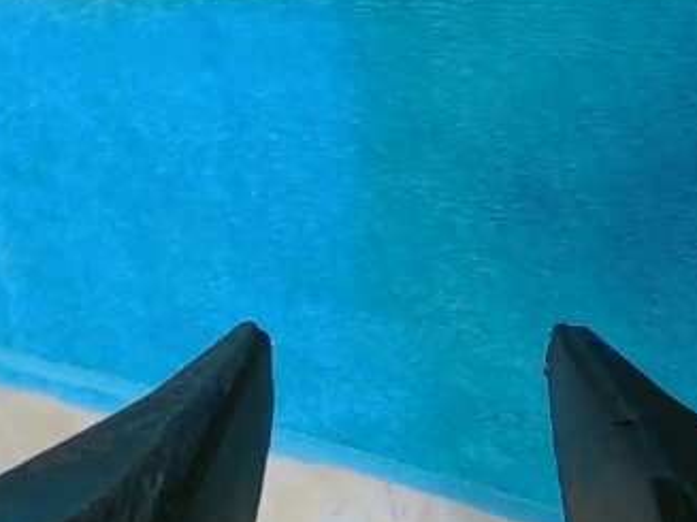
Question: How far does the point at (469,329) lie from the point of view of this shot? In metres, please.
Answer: approximately 0.203 metres

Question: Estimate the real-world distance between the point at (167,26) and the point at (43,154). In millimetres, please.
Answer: approximately 61 millimetres

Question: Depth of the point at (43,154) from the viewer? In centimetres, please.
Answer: approximately 26.1 centimetres

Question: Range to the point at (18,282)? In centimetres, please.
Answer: approximately 28.6 centimetres

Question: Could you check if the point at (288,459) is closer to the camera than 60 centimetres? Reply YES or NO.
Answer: YES

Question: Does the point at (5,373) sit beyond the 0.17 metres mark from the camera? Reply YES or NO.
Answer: YES

